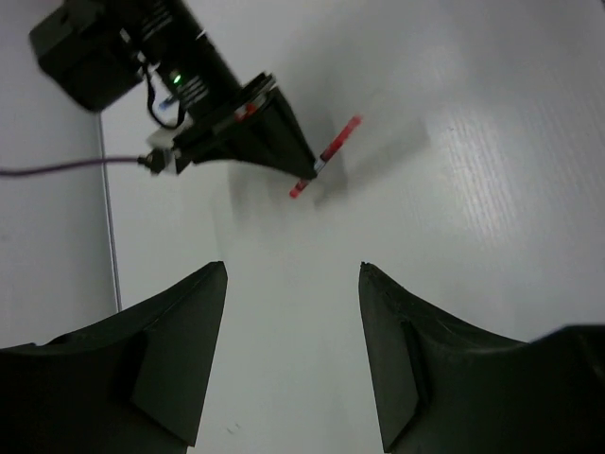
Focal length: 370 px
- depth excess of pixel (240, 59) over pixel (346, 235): 0.106 meters
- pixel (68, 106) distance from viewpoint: 0.719 meters
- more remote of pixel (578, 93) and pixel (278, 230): Pixel (278, 230)
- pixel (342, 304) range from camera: 0.384 meters
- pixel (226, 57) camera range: 0.508 meters
